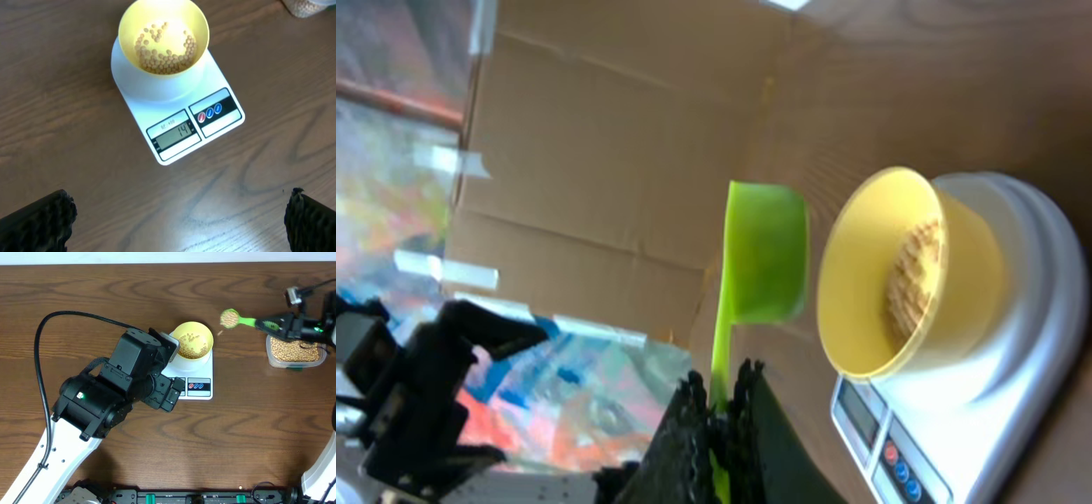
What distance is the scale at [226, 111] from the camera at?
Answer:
about 345 mm
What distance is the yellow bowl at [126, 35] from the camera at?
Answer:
about 317 mm
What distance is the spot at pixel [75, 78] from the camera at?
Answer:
about 380 mm
